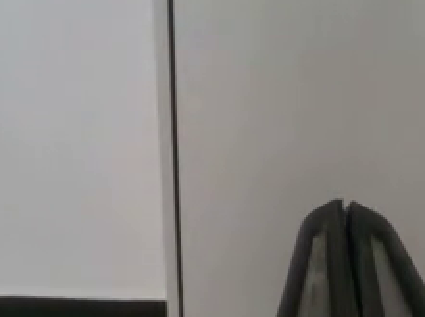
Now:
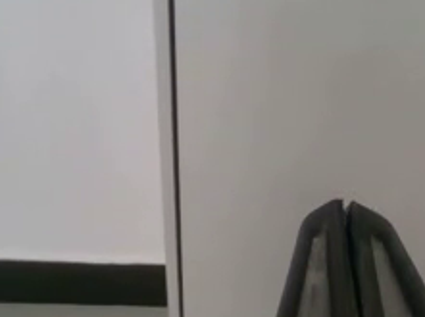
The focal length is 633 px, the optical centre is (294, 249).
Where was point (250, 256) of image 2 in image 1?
[247, 315]
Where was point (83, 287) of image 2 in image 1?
out of view
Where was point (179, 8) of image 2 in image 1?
[183, 108]
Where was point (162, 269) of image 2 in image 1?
[163, 302]
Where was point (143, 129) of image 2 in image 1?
[146, 177]
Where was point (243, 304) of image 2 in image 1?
out of view
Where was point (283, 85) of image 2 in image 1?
[277, 170]
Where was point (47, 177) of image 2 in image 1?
[54, 221]
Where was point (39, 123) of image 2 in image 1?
[48, 172]
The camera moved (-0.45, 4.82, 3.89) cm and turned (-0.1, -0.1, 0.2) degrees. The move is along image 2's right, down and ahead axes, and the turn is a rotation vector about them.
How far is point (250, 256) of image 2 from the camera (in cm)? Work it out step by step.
Match in image 1: (247, 315)
Lens distortion: small
Corrected for the turn = (247, 315) rotated by (0.1, 0.1, -0.2) degrees = (248, 314)
Parallax in y = 314 − 256 = 58 px
Pixels from centre = 314 − 249 = 65 px
Depth = (focal length × move down − pixels from centre × move ahead) / parallax = (633 × 4.82 − 65 × 3.89) / 58 = (3051.06 − 252.85) / 58 = 2798.21 / 58 = 48.2 cm
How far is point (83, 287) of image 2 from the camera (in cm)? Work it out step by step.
Match in image 1: out of view, so can't triangulate
Depth by eye ≈ 82.8 cm
